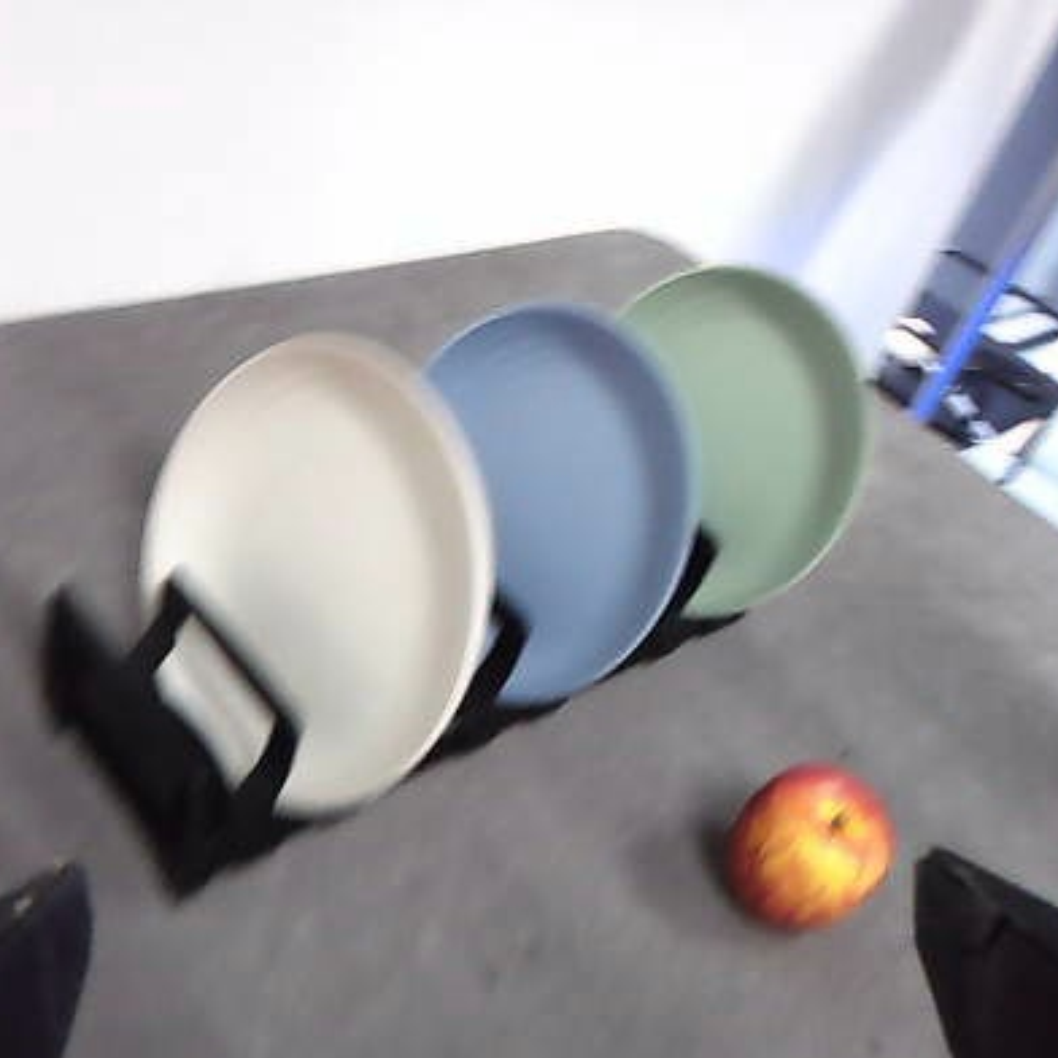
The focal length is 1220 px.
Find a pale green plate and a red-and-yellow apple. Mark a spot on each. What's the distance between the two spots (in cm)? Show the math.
Pale green plate: at (757, 430), depth ≈ 71.2 cm
Red-and-yellow apple: at (808, 846), depth ≈ 57.0 cm
Gap in the image plane ≈ 21.9 cm
Depth gap = 71.2 - 57.0 = 14.2 cm
Straight-line distance = sqrt(gap in the image plane^2 + depth gap^2) = sqrt(21.9^2 + 14.2^2) = 26.1 cm
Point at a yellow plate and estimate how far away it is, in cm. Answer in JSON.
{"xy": [319, 565], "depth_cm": 57.1}
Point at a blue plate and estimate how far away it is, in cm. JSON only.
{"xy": [565, 492], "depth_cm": 63.3}
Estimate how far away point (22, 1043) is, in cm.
10.2
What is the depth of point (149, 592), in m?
0.594
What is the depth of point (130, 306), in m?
0.832
